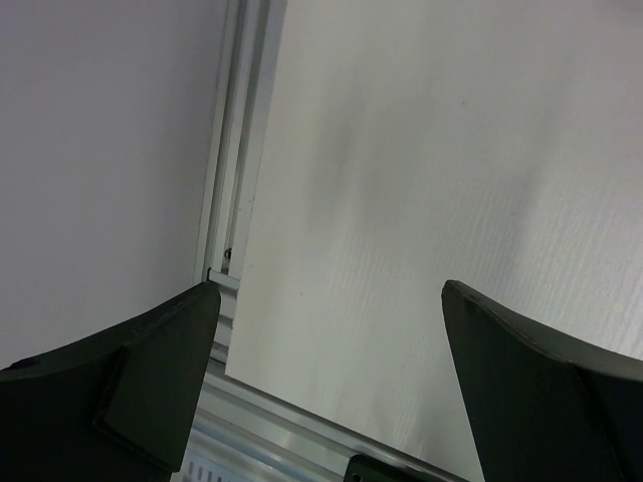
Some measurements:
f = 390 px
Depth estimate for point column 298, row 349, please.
Around 32.1 cm.
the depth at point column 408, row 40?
Somewhere near 25.1 cm.
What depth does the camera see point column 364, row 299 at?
The camera is 29.4 cm from point column 364, row 299.
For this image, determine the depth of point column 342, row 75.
The camera is 26.9 cm from point column 342, row 75.
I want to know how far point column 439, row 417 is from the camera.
Close to 29.0 cm.
